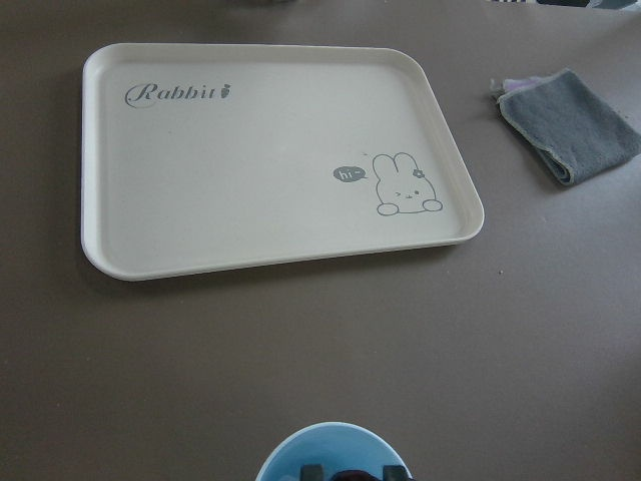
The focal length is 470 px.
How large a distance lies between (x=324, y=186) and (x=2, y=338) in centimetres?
24.1

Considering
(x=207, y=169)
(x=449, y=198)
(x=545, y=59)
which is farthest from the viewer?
(x=545, y=59)

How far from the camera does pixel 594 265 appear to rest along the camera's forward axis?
0.401m

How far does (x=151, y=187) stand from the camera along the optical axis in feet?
1.135

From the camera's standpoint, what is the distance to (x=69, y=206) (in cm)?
32.6

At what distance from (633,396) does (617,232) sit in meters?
0.151

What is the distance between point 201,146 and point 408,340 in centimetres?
21.9

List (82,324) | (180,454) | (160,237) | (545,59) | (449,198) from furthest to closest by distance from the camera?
(545,59)
(449,198)
(160,237)
(82,324)
(180,454)

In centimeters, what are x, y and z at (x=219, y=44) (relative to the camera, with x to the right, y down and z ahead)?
(-9.1, -17.9, 42.0)

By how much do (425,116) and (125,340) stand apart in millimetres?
322

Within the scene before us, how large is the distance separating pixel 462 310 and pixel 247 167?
200 mm

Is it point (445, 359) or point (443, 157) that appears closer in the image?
point (445, 359)

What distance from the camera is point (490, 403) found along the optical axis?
0.321 meters

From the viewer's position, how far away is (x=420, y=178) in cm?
40.5

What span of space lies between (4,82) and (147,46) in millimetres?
115

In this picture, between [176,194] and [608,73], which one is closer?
[176,194]

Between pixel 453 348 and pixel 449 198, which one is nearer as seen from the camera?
pixel 453 348

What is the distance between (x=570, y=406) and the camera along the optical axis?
1.091 feet

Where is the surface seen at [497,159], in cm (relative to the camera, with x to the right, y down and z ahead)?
(16.6, -7.8, 43.9)

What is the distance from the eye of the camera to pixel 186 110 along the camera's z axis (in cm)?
38.8

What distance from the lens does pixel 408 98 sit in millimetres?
450

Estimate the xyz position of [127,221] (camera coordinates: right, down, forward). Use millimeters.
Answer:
(-136, -15, 328)

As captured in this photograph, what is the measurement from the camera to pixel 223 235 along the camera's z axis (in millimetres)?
339
